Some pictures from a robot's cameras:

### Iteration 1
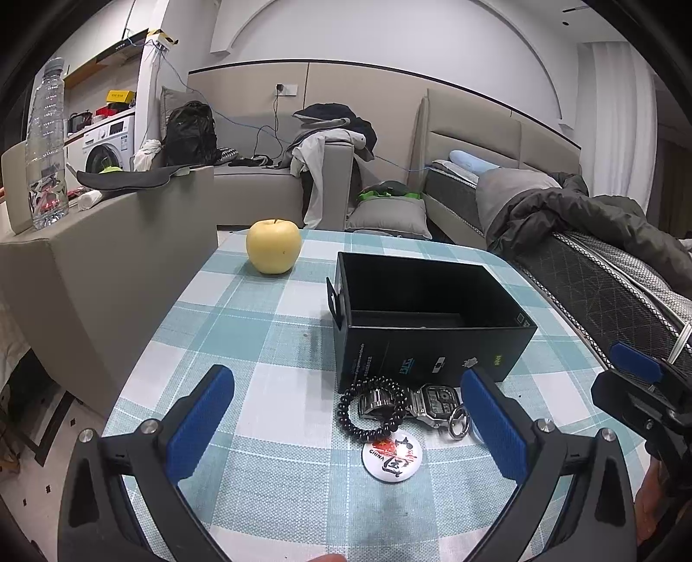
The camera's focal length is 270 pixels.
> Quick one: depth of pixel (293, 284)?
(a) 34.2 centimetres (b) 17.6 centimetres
(a) 34.2 centimetres
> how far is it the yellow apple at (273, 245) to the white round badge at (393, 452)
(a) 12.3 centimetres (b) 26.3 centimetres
(b) 26.3 centimetres

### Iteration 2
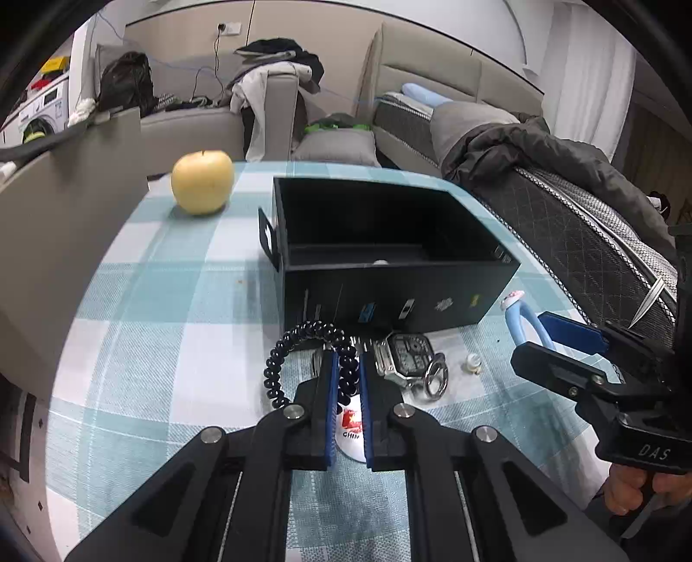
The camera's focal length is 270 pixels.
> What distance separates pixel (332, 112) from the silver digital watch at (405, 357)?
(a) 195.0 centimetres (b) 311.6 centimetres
(a) 195.0 centimetres
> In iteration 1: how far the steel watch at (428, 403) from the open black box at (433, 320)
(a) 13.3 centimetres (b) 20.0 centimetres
(a) 13.3 centimetres

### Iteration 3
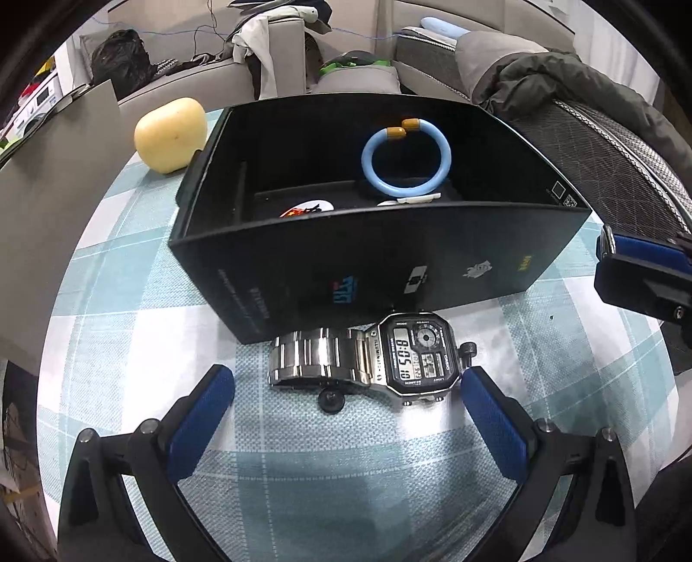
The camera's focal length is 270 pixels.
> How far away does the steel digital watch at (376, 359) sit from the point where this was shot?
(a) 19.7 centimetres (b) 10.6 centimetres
(b) 10.6 centimetres
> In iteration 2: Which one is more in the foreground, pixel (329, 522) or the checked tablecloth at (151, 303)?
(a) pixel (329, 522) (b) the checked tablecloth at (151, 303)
(a) pixel (329, 522)
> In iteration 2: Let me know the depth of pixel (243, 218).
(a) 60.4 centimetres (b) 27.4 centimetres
(b) 27.4 centimetres
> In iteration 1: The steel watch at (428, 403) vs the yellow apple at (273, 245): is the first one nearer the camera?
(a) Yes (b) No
(a) Yes
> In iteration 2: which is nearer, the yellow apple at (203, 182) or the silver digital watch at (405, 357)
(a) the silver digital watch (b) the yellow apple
(a) the silver digital watch
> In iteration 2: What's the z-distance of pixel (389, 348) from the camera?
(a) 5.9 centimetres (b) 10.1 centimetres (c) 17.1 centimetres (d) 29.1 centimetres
(c) 17.1 centimetres
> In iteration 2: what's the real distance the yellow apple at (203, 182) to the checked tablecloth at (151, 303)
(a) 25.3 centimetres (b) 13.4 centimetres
(b) 13.4 centimetres
